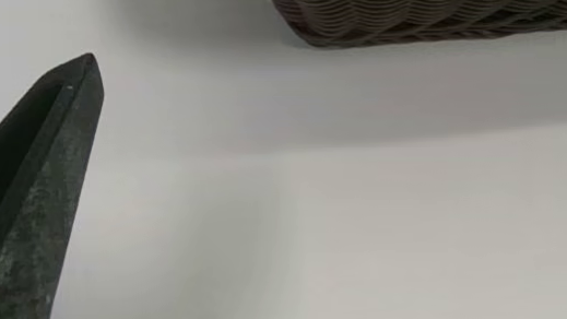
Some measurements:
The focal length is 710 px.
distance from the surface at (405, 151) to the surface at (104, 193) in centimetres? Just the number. 12.6
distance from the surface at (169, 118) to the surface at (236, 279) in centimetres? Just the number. 7.7
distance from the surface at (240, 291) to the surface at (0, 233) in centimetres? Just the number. 19.7
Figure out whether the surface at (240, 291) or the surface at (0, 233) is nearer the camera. surface at (0, 233)
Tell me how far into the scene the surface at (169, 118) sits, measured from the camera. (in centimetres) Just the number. 30.7
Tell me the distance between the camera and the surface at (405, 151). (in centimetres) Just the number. 29.4
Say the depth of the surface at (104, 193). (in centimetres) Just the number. 29.3
